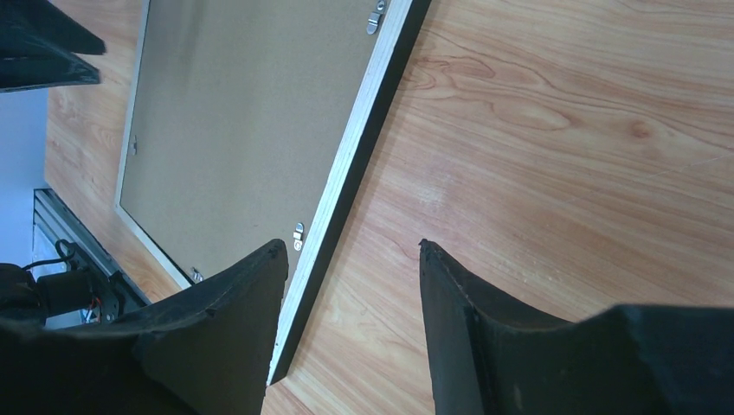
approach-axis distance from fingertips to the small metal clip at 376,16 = 175 millimetres
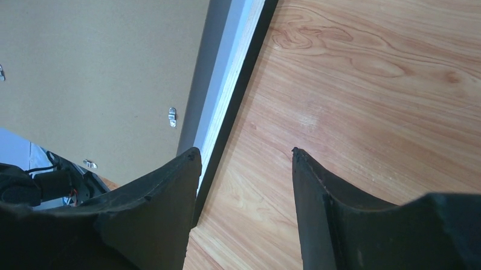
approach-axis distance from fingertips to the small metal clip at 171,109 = 120 millimetres
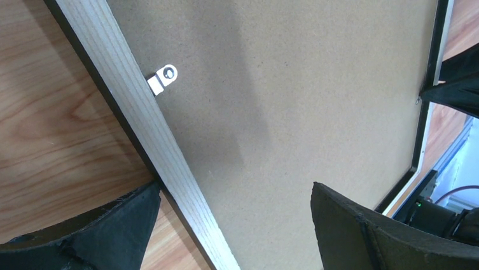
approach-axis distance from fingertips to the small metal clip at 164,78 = 29 millimetres
